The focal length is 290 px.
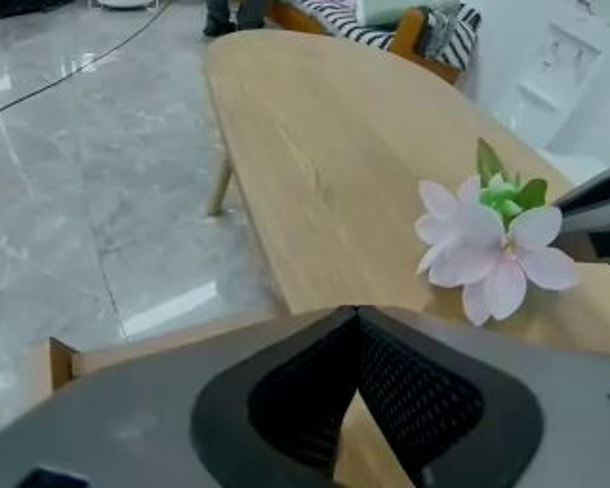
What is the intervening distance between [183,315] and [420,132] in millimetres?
542

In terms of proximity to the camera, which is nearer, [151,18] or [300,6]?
[300,6]

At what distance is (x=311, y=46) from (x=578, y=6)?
1.160 m

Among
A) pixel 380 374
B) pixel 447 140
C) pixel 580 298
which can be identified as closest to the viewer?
pixel 380 374

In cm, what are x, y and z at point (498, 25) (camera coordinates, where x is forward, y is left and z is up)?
(98.4, -98.8, 108.8)

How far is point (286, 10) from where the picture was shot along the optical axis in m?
1.285

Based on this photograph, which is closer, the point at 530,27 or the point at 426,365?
the point at 426,365

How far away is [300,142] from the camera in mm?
259

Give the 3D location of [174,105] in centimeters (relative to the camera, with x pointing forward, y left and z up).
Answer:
(95.8, 50.2, 48.4)

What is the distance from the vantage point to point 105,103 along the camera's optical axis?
2.903 feet

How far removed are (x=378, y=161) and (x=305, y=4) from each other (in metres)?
1.467

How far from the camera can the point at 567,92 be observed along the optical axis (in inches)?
29.35

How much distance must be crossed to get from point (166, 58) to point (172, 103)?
457 mm

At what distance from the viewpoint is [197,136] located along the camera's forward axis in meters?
0.888

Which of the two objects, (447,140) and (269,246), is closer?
(269,246)

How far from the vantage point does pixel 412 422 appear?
83mm

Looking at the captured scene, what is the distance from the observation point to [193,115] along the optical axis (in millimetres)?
948

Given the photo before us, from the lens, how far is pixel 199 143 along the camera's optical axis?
2.861 feet

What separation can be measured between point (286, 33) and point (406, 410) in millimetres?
594

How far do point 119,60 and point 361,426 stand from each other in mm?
1596

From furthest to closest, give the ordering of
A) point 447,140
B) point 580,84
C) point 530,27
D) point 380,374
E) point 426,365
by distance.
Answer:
point 530,27
point 580,84
point 447,140
point 380,374
point 426,365

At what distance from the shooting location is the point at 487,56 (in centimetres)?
111.8

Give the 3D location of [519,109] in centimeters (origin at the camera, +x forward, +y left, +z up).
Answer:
(92.1, -91.2, 53.5)
